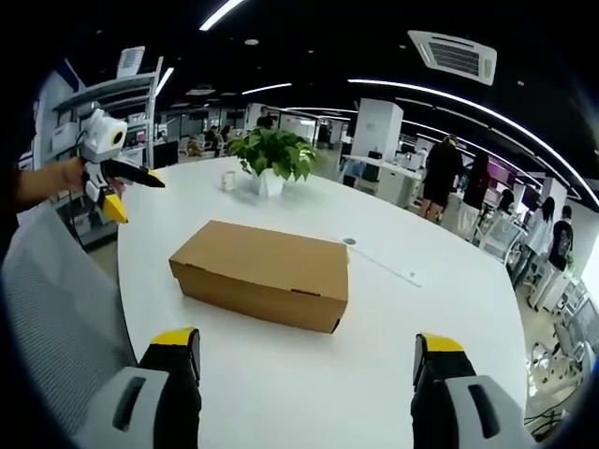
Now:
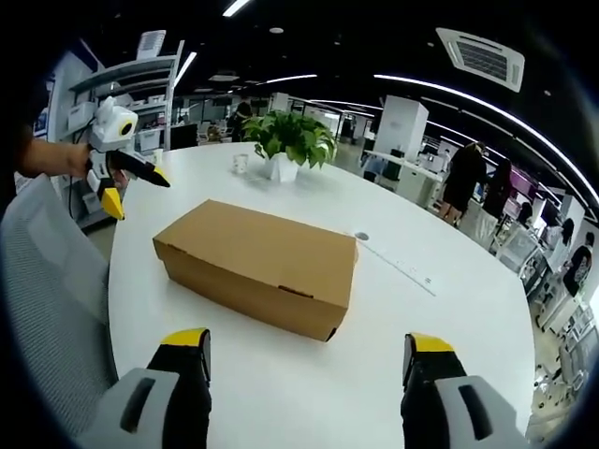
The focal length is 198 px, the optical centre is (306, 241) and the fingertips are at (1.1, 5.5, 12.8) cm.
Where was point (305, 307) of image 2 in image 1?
[311, 305]
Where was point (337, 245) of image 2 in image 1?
[330, 251]
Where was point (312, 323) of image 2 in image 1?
[317, 318]
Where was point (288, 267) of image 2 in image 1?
[295, 274]
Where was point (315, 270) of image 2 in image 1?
[317, 274]
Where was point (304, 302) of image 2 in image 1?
[311, 301]
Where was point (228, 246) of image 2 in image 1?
[241, 261]
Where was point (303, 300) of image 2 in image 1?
[311, 299]
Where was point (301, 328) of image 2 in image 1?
[309, 324]
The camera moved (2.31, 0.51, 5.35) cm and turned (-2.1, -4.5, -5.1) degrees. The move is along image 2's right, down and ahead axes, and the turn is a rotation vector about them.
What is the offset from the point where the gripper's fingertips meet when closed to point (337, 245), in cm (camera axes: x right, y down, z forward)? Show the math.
Same point in image 1: (330, 251)
Lens distortion: small
Without the rotation = (330, 251) rotated by (2.1, 4.5, 5.1) degrees = (345, 247)
Shift in x = 345 - 337 = 8 px, too small to triangulate
Estimated depth ~ 30.4 cm
Right of the camera = (x - centre x) * depth / focal length = (337 - 306) * 30.4 / 198 = 4.8 cm
Down from the camera = (y - centre y) * depth / focal length = (245 - 241) * 30.4 / 198 = 0.6 cm
From the fingertips = (right, down, depth) - fingertips = (4.8, 0.6, 30.4) - (1.1, 5.5, 12.8) = (3.7, -4.9, 17.6) cm
Is that point where the fingertips would close? no
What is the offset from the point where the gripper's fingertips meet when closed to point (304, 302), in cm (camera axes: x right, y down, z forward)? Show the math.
Same point in image 1: (311, 301)
Lens distortion: small
Without the rotation = (311, 301) rotated by (2.1, 4.5, 5.1) degrees = (321, 294)
Shift in x = 321 - 304 = 17 px
Pixels from centre = 321 - 306 = 15 px
Depth = (focal length * move right - pixels from centre * move ahead) / shift = (198 * 2.31 - 15 * 5.35) / 17 = (457.38 - 80.25) / 17 = 377.13 / 17 = 22.2 cm
Right of the camera ~ -0.2 cm
Down from the camera ~ 7.1 cm
From the fingertips = (right, down, depth) - fingertips = (-0.2, 7.1, 22.2) - (1.1, 5.5, 12.8) = (-1.3, 1.6, 9.4) cm
Is that point where the fingertips would close? no
